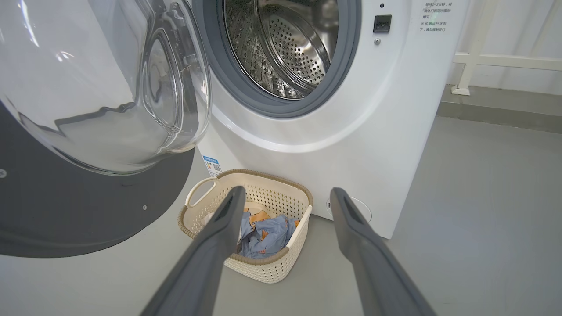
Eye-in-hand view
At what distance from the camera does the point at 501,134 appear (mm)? about 807 mm
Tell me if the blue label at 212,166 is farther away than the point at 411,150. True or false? true
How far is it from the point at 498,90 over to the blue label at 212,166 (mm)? about 1248 mm
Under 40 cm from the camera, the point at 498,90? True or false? false
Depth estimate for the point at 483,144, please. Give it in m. about 0.777 m
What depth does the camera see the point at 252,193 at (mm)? about 618 mm
